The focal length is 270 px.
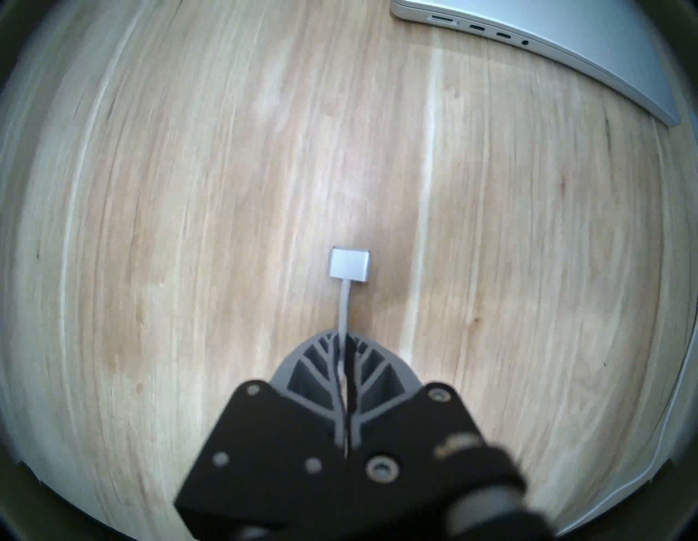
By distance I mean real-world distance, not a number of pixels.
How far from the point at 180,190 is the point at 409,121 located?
116mm

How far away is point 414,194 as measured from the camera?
0.120 m

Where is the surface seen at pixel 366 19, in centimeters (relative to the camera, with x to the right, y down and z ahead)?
(1.1, -13.0, 12.2)

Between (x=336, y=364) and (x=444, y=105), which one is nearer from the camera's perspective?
(x=336, y=364)

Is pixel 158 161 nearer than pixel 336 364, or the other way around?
pixel 336 364

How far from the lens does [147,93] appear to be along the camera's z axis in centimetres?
12.5

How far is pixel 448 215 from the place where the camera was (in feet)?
0.391

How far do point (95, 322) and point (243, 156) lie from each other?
12.2 cm

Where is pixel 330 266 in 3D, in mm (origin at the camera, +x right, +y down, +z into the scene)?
(-7, 1, 115)

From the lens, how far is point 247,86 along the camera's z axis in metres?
0.123

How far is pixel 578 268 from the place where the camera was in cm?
11.7

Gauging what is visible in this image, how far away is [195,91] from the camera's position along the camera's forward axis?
0.124m

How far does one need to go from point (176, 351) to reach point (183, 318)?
1.8cm

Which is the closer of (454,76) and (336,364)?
(336,364)

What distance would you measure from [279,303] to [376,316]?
0.147 ft

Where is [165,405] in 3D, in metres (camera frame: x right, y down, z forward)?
(-0.093, 0.073, 0.121)

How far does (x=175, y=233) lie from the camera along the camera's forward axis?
122mm

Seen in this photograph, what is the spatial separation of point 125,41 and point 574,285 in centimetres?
30.6

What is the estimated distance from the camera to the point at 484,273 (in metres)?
0.118

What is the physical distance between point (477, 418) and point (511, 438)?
0.025 metres

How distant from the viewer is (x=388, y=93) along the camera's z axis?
0.121 m
